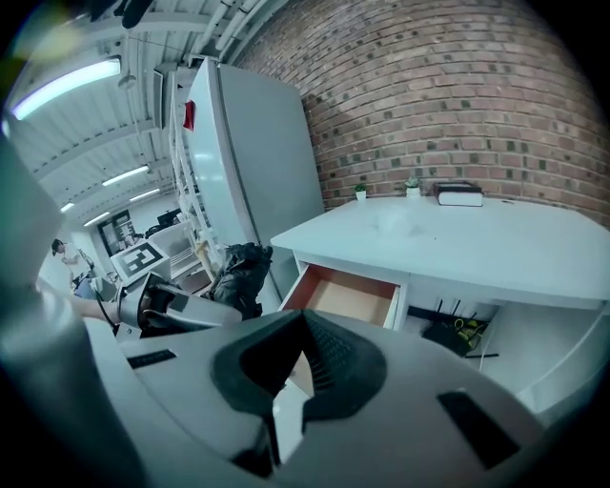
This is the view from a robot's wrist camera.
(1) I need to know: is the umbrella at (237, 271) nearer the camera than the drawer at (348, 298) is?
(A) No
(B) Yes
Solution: B
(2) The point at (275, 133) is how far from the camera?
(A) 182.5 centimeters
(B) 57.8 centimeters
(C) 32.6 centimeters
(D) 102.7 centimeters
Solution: B
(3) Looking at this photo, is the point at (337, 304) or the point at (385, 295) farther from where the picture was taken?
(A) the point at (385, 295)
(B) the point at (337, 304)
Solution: B
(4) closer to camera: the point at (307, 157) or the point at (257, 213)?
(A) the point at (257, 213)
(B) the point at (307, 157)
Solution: A
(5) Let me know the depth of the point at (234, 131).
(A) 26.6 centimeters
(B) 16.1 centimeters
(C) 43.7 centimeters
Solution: C
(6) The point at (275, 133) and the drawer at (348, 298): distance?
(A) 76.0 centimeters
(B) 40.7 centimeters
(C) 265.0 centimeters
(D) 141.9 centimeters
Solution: A
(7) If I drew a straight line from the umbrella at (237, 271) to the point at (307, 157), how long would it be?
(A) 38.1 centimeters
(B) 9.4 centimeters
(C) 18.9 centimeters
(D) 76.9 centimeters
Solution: D
